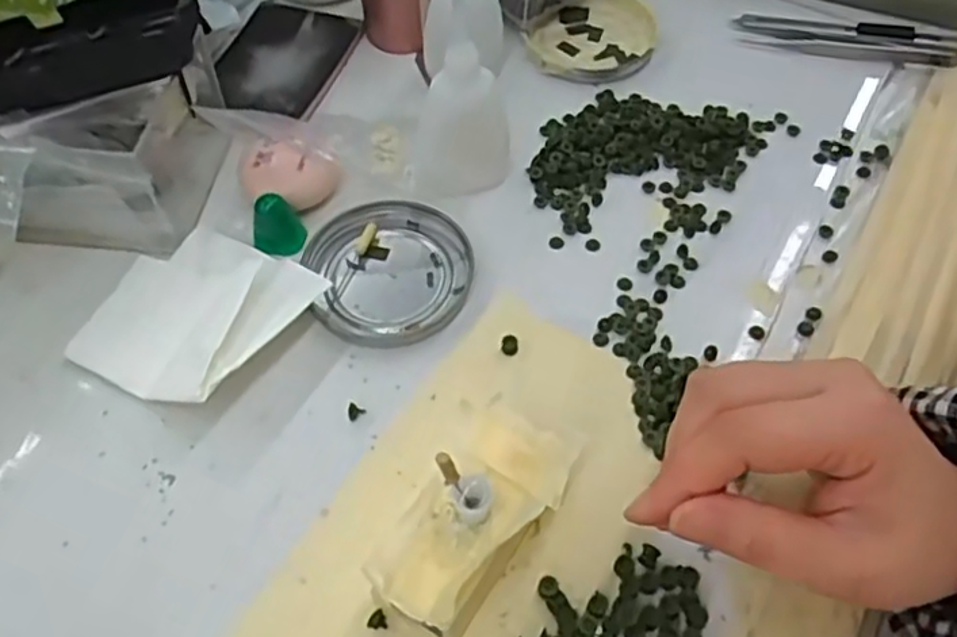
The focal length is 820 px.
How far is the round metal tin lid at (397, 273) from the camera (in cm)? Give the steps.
Edges: (299, 263), (475, 263)
Real size ≈ 8.3 cm
Apparent size = 475 − 299 = 176 px
Distance from the camera = focal length × real size / apparent size = 820 × 8.3 / 176 = 38.7 cm
